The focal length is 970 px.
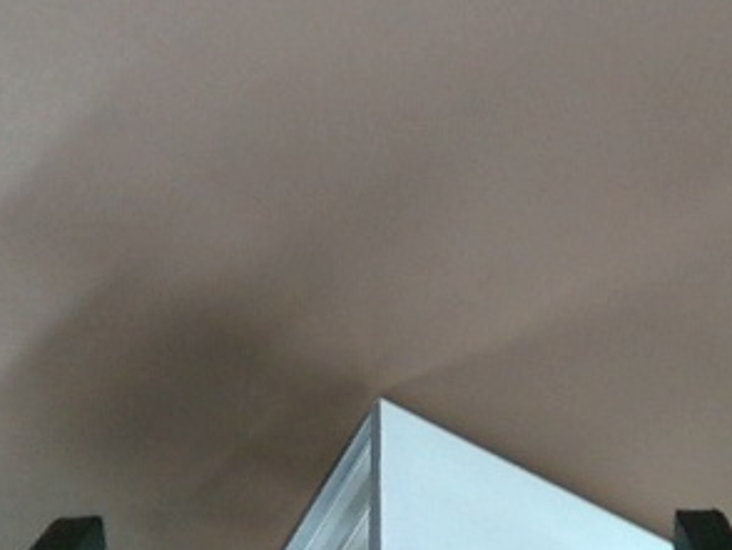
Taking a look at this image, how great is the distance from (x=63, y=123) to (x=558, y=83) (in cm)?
29.0

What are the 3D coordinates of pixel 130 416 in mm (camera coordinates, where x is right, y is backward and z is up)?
(-150, -647, -89)

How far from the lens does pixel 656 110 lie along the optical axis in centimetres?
56.0

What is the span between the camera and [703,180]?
57.6 cm

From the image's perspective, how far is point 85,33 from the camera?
1.804ft

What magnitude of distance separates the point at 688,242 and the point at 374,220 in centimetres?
19.8

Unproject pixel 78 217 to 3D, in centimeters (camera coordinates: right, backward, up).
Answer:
(-17.1, -59.3, 3.6)

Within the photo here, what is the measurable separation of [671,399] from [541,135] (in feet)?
0.67

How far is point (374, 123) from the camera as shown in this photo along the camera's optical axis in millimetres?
567

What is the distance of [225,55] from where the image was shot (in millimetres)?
553

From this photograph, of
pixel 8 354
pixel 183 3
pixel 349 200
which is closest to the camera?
pixel 183 3

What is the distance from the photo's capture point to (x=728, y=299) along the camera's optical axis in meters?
0.61

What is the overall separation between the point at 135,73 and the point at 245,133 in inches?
2.77

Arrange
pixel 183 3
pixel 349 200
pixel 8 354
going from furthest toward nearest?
pixel 8 354 > pixel 349 200 > pixel 183 3

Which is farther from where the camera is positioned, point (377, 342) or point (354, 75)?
point (377, 342)

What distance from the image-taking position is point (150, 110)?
22.31 inches

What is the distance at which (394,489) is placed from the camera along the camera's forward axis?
550 millimetres

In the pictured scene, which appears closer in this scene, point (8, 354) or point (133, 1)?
point (133, 1)

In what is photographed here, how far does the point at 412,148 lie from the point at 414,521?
21.1 centimetres

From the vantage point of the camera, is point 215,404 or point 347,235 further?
point 215,404

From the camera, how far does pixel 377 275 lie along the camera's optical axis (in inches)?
23.81

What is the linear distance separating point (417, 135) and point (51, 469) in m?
0.33

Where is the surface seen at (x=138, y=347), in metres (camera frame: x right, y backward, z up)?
(-0.142, -0.627, -0.044)
